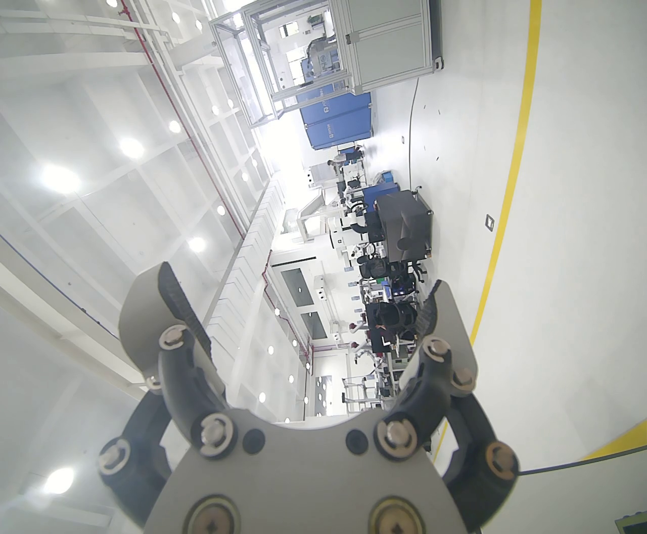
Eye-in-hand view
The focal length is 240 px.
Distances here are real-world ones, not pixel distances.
- point (x=169, y=135) ↔ point (x=206, y=178) distance: 1.1m
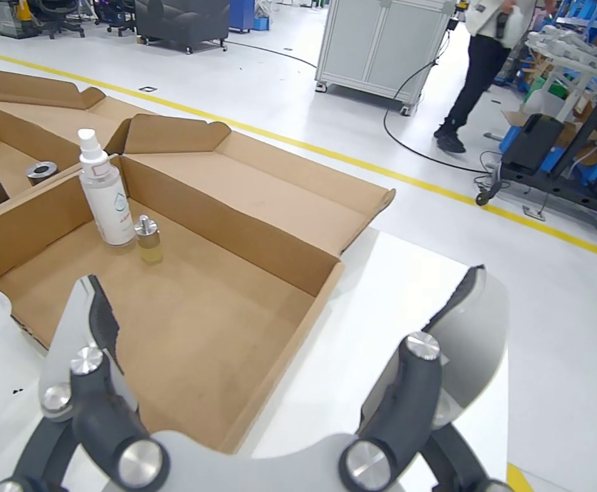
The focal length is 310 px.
- point (x=243, y=238) ↔ point (x=213, y=305) distance: 0.1m
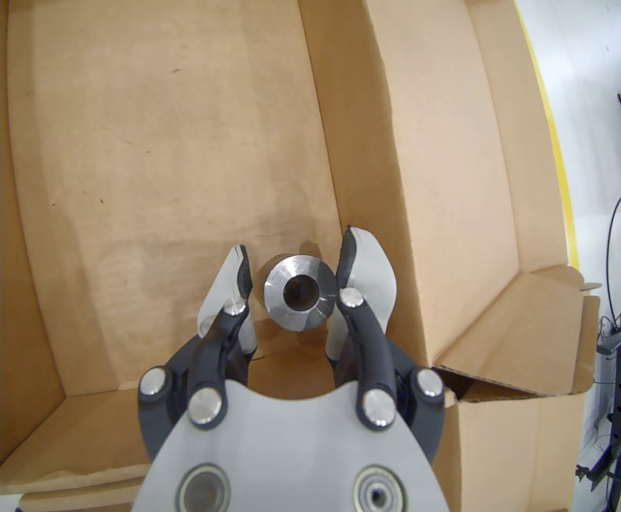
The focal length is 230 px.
- point (x=65, y=365) ↔ point (x=356, y=334) distance: 0.2m
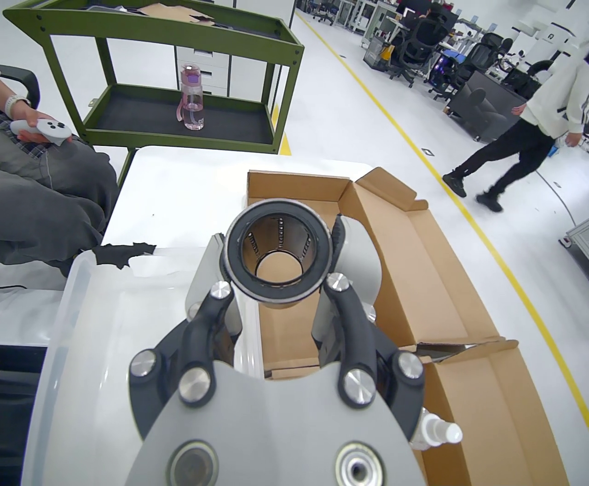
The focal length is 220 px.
- point (x=219, y=144) ↔ point (x=453, y=130) distance: 3.2m
